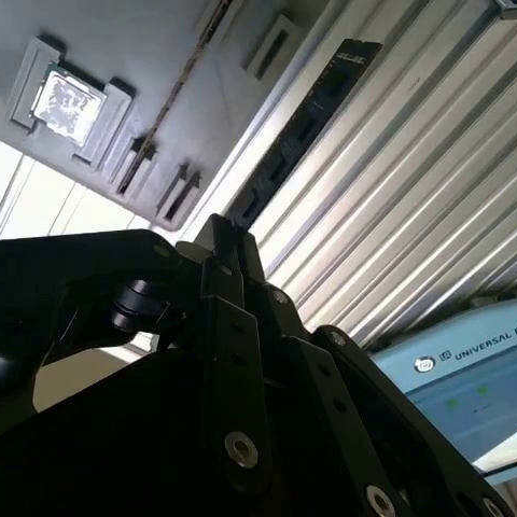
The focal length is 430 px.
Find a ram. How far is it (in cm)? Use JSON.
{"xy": [297, 136], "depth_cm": 14.3}
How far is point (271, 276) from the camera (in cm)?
34.7
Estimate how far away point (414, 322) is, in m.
0.37
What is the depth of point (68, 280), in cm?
8.6
